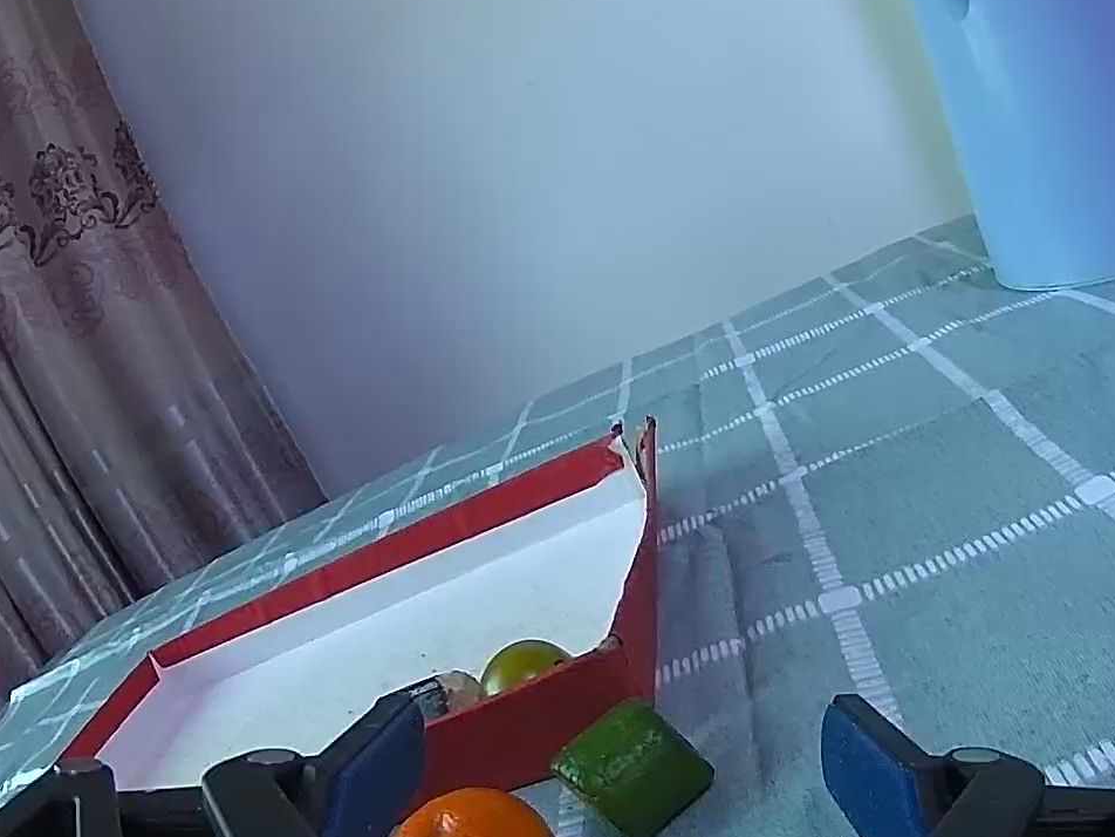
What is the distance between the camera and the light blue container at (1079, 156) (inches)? around 15.3 inches
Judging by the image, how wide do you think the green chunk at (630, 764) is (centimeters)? around 3.1 centimeters
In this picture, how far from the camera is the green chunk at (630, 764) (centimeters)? around 20.2 centimeters
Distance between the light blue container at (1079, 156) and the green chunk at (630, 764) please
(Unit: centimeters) around 38.5 centimeters
